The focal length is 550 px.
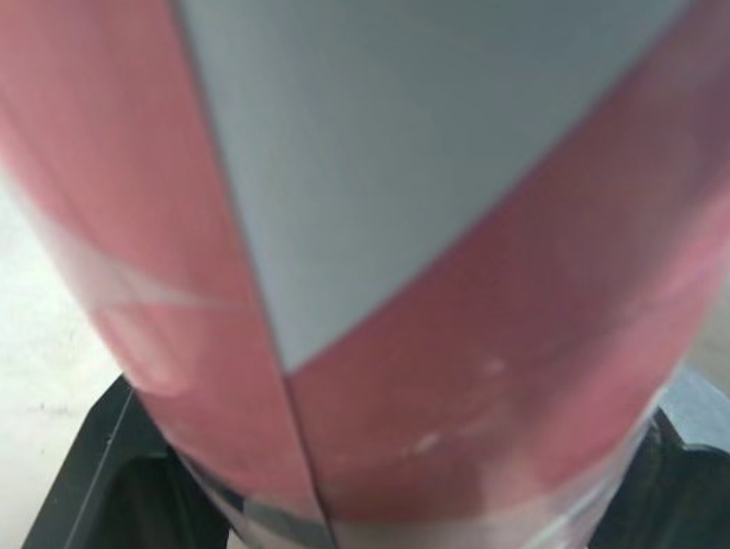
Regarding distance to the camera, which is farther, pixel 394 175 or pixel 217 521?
pixel 217 521

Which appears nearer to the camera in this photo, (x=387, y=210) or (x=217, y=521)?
(x=387, y=210)

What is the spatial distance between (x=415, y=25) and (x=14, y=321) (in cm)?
14.1

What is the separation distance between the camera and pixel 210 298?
0.057 metres

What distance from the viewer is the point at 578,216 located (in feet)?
0.183

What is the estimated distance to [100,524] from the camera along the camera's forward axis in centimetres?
5.7

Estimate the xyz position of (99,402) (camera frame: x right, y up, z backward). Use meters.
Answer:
(-0.034, -0.016, -0.068)

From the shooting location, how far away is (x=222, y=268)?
0.055 metres

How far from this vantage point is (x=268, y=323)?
0.183ft

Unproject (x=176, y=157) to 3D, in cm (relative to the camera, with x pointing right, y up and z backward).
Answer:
(-1.8, 1.1, -5.1)

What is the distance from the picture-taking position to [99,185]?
0.191 feet

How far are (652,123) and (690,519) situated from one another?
0.046 metres

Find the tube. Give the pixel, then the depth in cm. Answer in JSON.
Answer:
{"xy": [378, 214], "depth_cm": 5.1}

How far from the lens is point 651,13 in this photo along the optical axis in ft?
0.168

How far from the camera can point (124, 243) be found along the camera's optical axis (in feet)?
0.196
